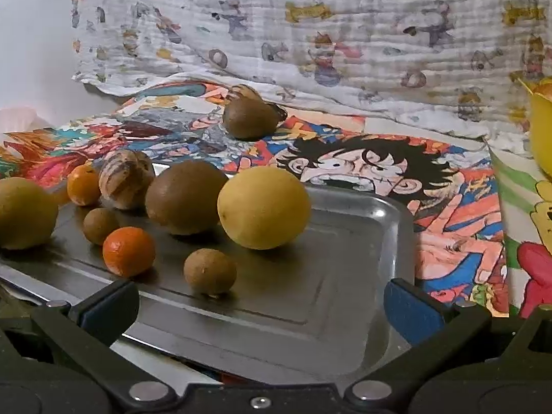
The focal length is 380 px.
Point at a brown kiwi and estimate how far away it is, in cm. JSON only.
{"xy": [186, 196], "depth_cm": 25.4}
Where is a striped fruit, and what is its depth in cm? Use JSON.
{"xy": [126, 179], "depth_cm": 28.4}
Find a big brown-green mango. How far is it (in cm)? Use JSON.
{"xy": [12, 212], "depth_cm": 22.1}
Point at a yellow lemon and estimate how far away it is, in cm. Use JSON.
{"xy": [263, 208], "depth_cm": 23.2}
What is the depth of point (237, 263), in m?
0.244
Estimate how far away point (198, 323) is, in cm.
19.5
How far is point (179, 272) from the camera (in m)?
0.235
